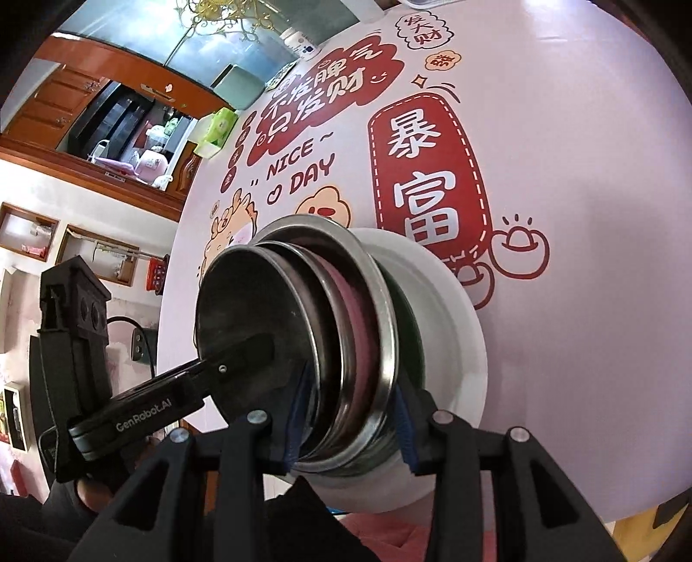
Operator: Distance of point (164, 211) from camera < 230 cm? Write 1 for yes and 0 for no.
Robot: 1
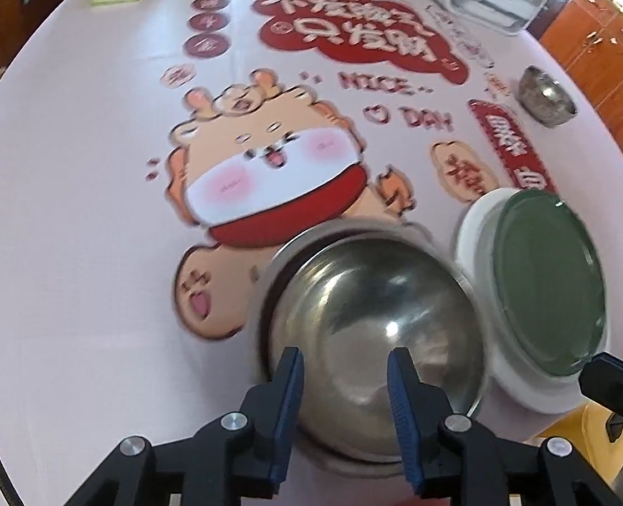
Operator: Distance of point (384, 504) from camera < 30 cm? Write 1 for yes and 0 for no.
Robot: 1
